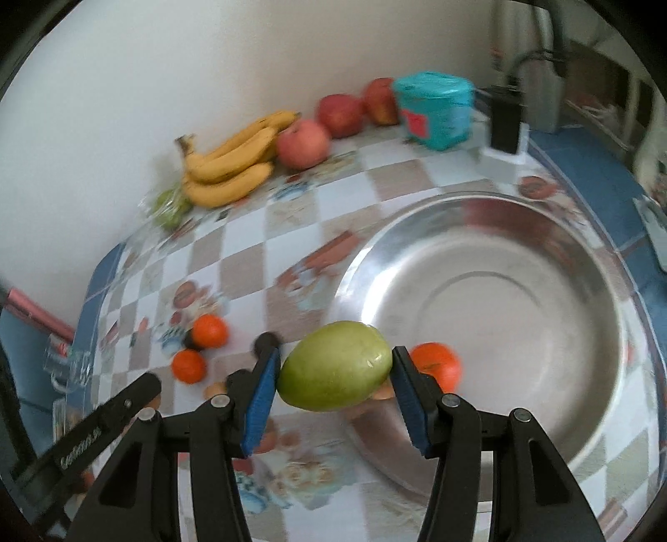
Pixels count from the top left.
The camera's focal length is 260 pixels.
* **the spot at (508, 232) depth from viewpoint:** 18 cm
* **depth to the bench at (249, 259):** 28 cm
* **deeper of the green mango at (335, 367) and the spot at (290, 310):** the spot at (290, 310)
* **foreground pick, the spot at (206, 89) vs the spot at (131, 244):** the spot at (206, 89)
